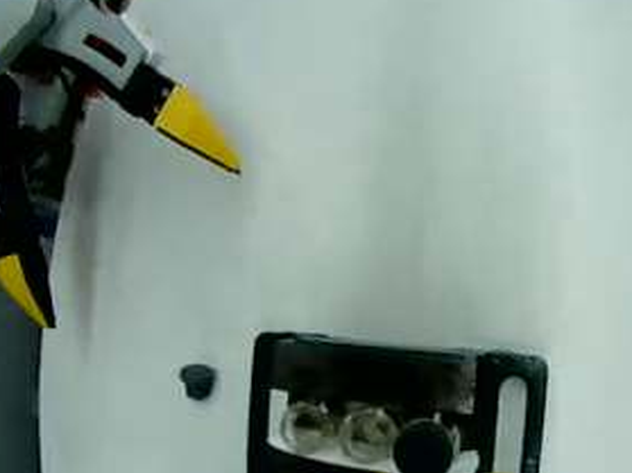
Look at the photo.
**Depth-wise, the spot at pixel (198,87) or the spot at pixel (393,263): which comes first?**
the spot at pixel (393,263)

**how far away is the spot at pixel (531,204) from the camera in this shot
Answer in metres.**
0.202 m

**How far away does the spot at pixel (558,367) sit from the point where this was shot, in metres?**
0.182 m

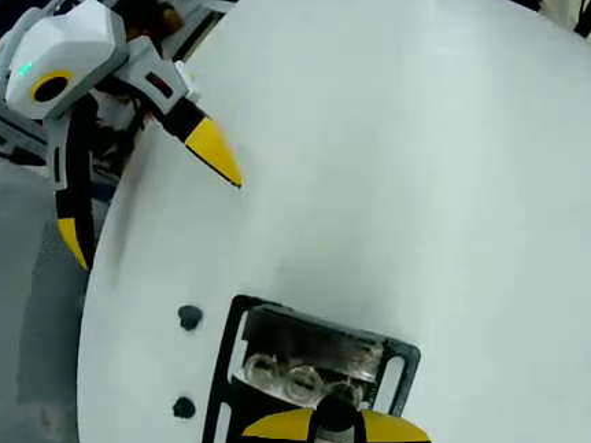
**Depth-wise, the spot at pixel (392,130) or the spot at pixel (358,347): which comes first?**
the spot at pixel (358,347)

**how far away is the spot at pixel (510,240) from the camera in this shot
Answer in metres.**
0.173 m

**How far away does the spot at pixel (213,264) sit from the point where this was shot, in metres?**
0.217 m

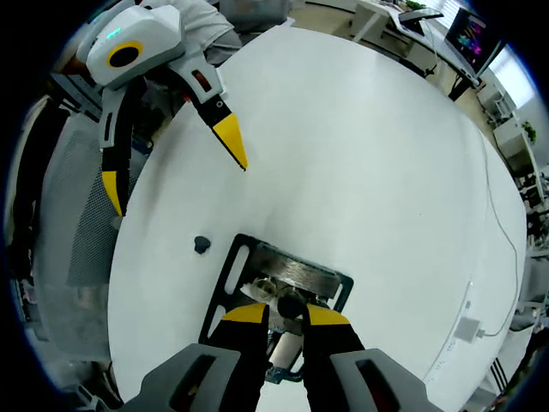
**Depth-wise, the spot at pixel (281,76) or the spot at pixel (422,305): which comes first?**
the spot at pixel (422,305)

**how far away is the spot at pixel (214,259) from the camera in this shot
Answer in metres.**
0.186 m

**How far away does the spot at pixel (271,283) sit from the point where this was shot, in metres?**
0.137 m

